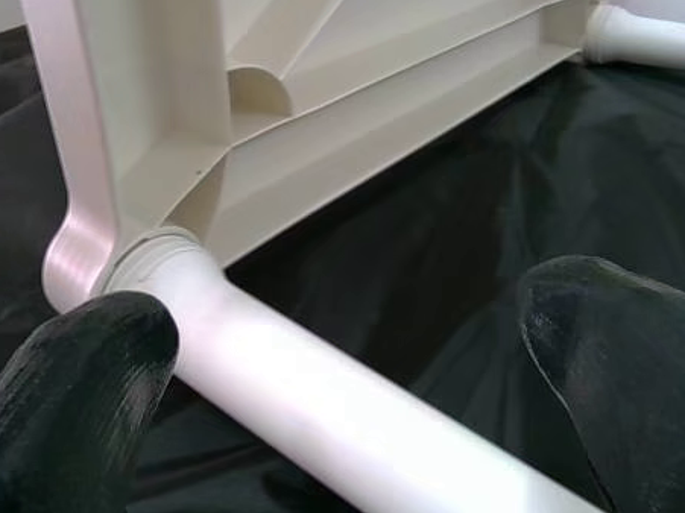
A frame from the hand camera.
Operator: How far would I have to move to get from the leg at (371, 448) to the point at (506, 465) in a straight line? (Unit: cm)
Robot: 3.7 cm
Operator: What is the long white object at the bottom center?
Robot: a white tube-shaped leg
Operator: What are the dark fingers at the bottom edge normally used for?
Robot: gripping objects
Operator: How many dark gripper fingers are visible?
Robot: two
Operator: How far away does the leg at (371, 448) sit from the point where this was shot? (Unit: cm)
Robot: 17.9 cm
